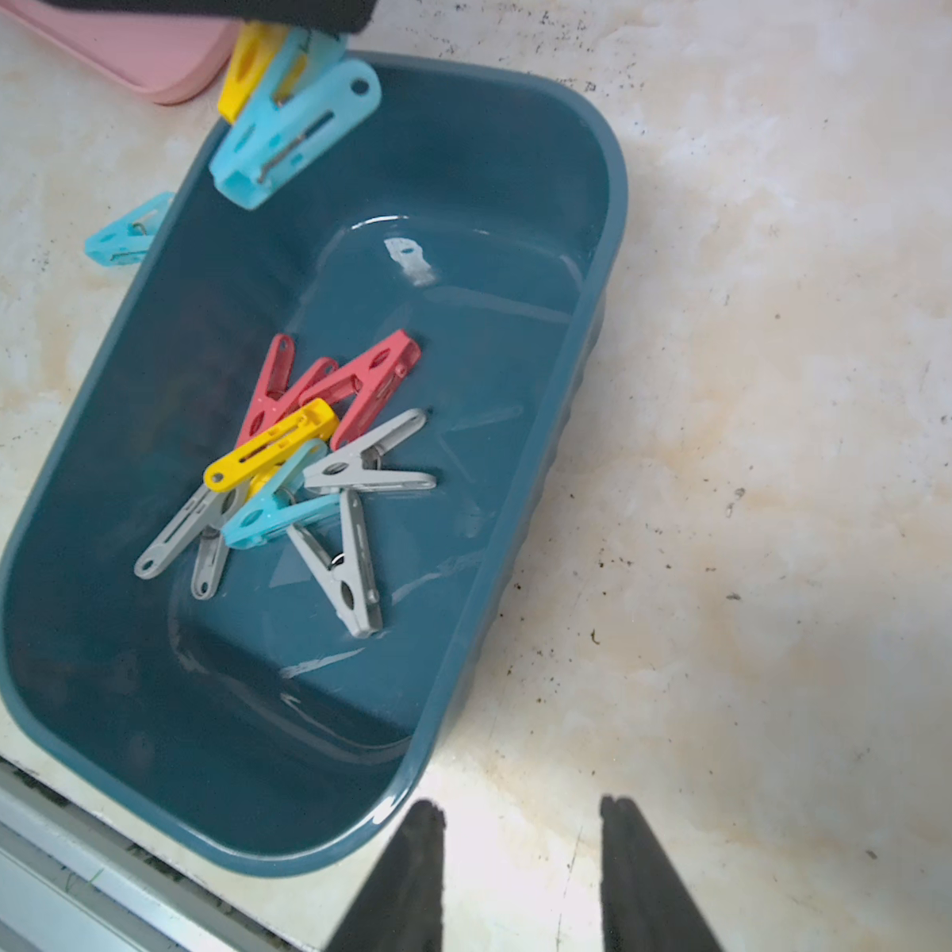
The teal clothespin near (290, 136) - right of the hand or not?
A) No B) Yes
A) No
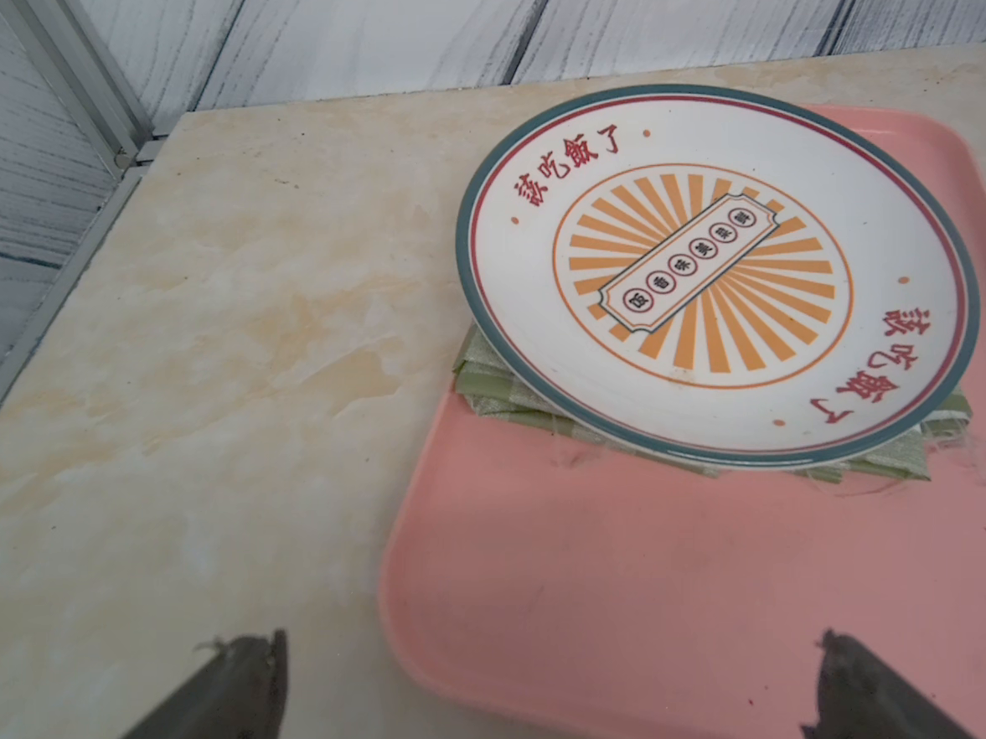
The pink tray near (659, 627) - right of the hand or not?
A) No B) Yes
B) Yes
